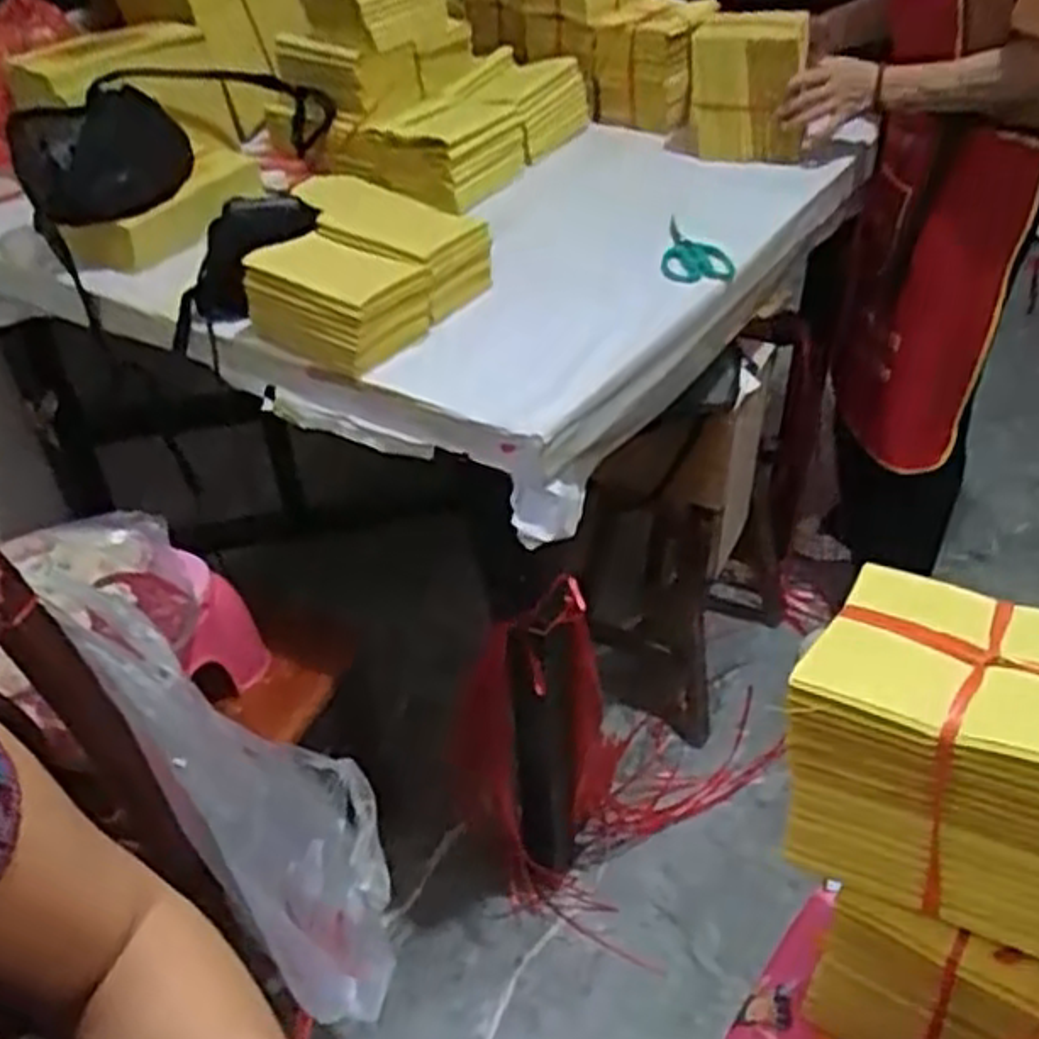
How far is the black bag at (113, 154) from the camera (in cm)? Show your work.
Opposite edges: (22, 188), (187, 133)
Real size ≈ 22.6 cm
Size in pixels = √((187 - 22)² + (188 - 133)²) = 174 px
Focal length ≈ 1040 px
Distance from the camera = focal length × real size / size in pixels = 1040 × 22.6 / 174 = 135.1 cm
